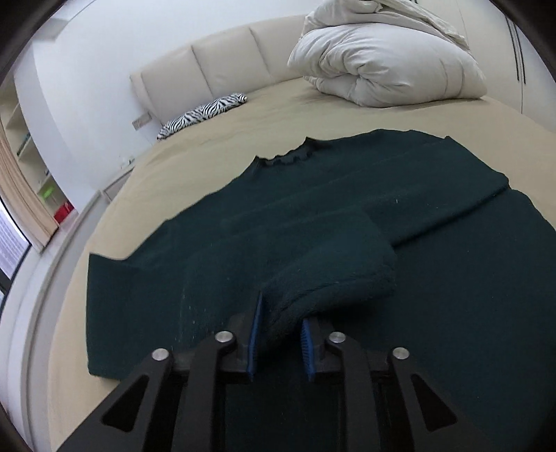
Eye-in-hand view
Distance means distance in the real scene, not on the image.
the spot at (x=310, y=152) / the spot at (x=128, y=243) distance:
32.5 cm
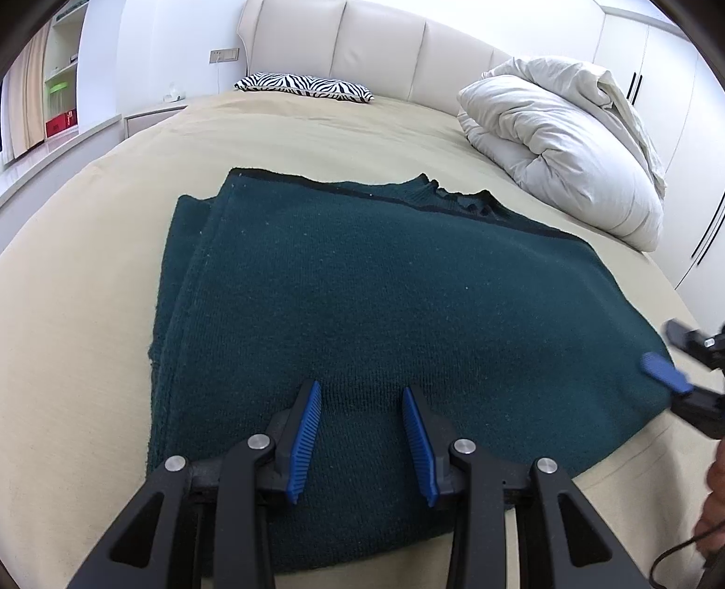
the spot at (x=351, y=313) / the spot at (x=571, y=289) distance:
20.2 cm
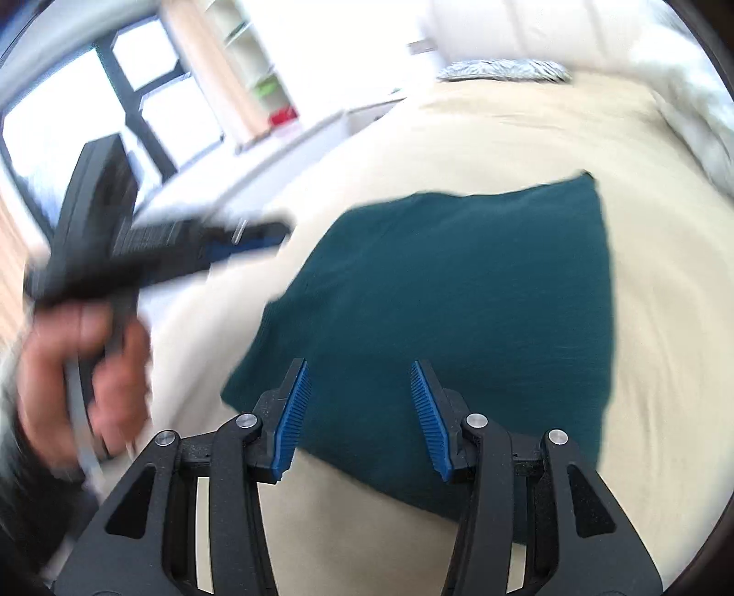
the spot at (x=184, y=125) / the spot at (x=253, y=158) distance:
101.5 cm
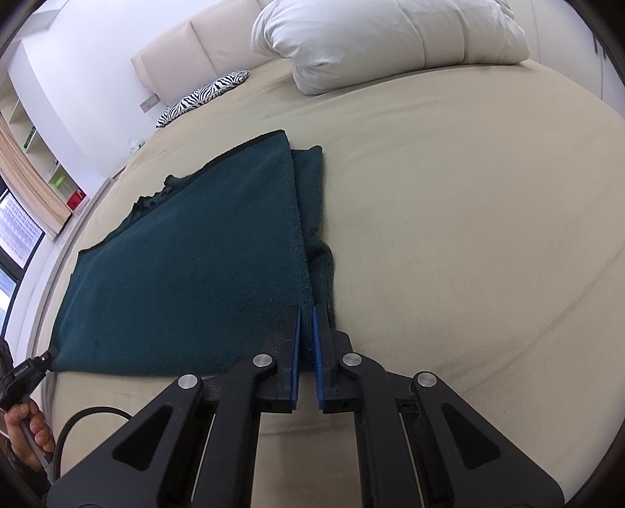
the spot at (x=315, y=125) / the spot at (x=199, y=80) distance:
148.2 cm
